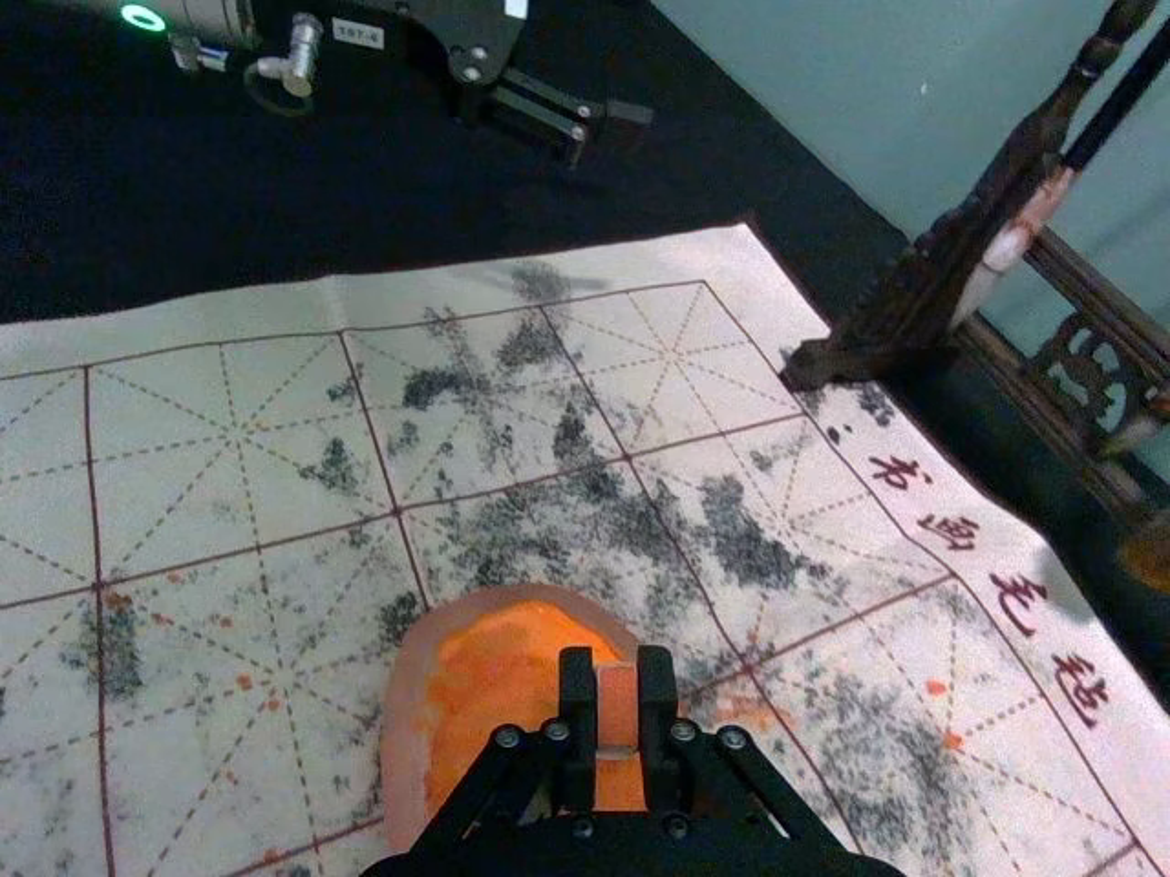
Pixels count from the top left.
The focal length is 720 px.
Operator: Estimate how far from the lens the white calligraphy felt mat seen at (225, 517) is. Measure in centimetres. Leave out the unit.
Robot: 25.6
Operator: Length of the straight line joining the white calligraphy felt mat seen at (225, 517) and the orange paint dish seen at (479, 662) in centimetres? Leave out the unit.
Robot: 10.8
